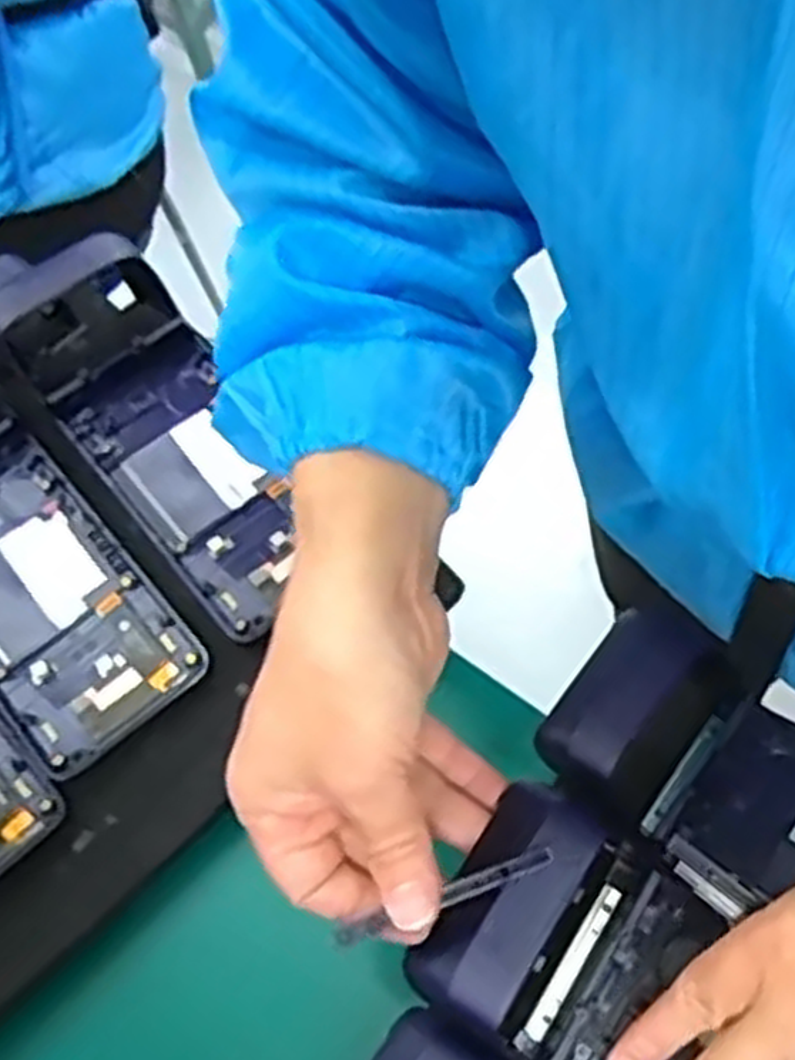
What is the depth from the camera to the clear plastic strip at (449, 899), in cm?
33.4
